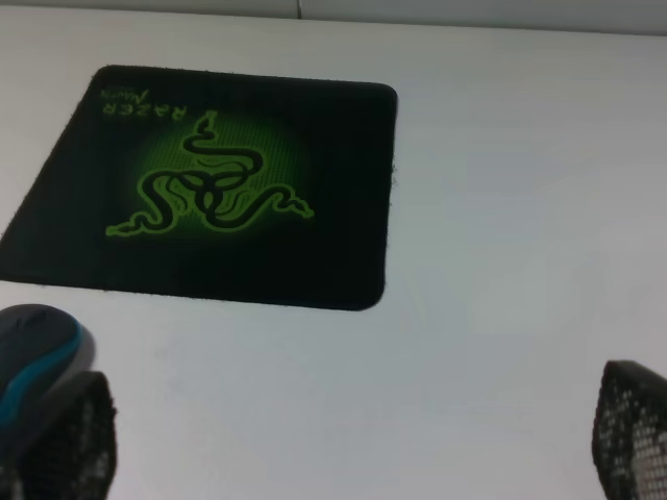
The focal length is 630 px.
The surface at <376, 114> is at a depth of 55.3 centimetres.
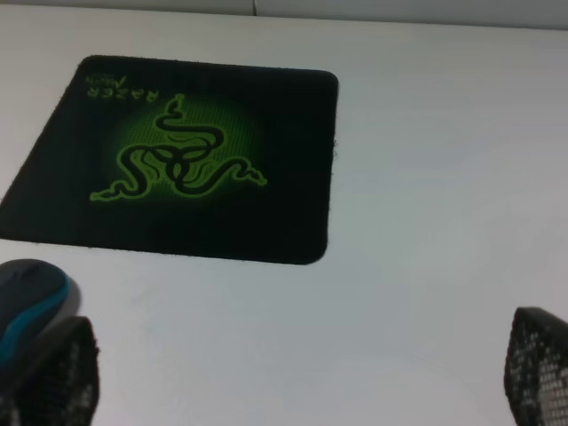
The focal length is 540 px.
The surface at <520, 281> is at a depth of 41.9 centimetres.
